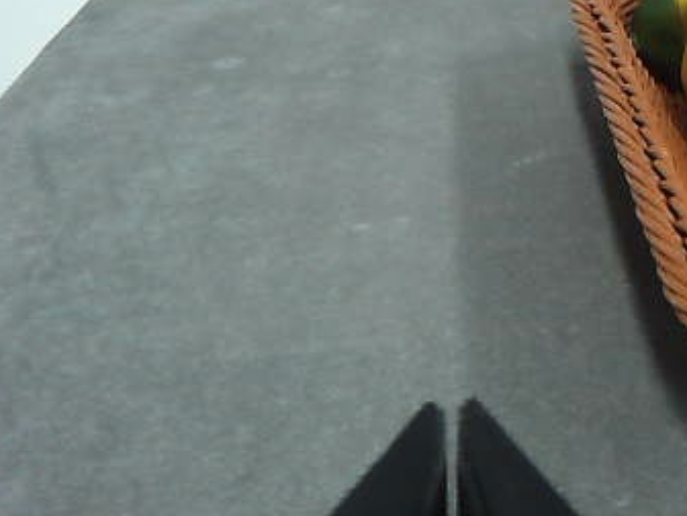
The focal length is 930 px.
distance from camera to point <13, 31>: 77.0 centimetres.
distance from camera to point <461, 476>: 11.5 centimetres.
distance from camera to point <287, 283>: 35.7 centimetres.
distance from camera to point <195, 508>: 27.7 centimetres.
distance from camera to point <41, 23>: 76.3 centimetres.
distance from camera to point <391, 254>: 36.0 centimetres.
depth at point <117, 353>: 34.3 centimetres.
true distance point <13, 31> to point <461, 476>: 74.0 centimetres.
